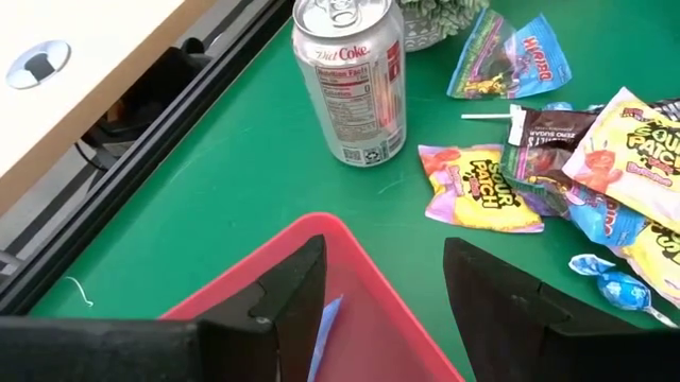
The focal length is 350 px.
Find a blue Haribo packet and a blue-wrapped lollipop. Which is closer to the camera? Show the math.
Blue Haribo packet: at (513, 67), depth: about 28.5 cm
Blue-wrapped lollipop: at (624, 291), depth: about 19.3 cm
Depths: 19.3 < 28.5
Closer to the camera: blue-wrapped lollipop
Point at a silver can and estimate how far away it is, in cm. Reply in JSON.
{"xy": [347, 31], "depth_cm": 17.5}
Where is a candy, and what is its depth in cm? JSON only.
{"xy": [475, 202], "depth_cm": 23.2}
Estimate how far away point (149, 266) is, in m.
0.27
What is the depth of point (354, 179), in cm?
27.6
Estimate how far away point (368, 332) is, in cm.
22.1
